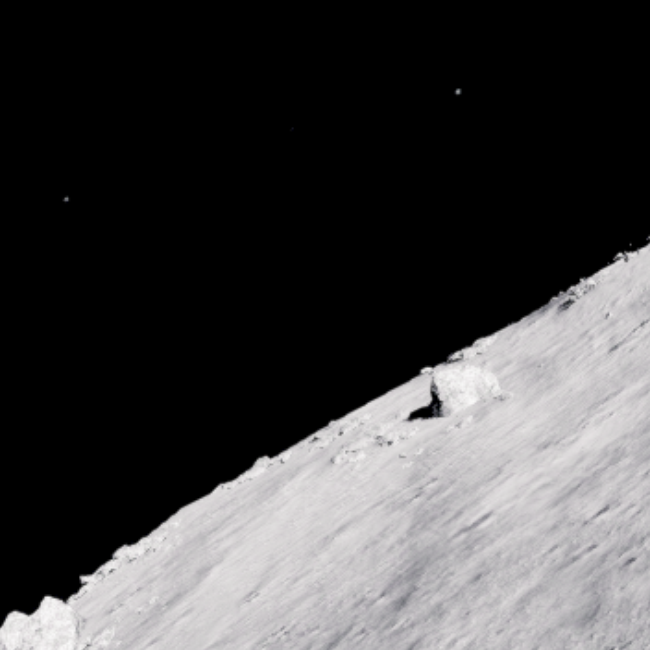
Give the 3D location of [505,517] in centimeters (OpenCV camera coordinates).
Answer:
(472, 516, 1506)

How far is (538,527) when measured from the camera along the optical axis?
13.3 meters

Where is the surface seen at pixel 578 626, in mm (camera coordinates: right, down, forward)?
(3918, 4700, 8657)

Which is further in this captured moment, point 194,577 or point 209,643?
point 194,577

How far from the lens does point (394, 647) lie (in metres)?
11.6

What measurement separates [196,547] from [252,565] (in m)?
8.48

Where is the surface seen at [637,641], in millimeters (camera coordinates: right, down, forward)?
(4199, 4284, 7522)

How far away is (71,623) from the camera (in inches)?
1083

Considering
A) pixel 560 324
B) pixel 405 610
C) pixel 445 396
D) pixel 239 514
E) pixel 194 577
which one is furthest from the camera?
pixel 560 324

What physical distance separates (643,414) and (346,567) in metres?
9.84

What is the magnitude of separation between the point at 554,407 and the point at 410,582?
34.8ft

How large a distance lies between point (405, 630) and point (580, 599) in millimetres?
4228

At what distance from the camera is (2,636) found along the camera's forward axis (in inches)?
1689

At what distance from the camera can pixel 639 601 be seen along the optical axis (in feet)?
27.5

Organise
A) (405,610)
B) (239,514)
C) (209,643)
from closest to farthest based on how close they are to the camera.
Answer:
(405,610) < (209,643) < (239,514)

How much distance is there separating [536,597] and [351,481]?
17335mm

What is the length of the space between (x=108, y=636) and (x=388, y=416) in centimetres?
1995

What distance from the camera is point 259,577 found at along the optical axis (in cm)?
2184

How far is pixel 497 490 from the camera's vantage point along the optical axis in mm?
17324

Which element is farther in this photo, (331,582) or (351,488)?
(351,488)

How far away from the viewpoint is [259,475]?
38807 mm

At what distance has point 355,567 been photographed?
17.8 m

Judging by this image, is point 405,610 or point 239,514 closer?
point 405,610
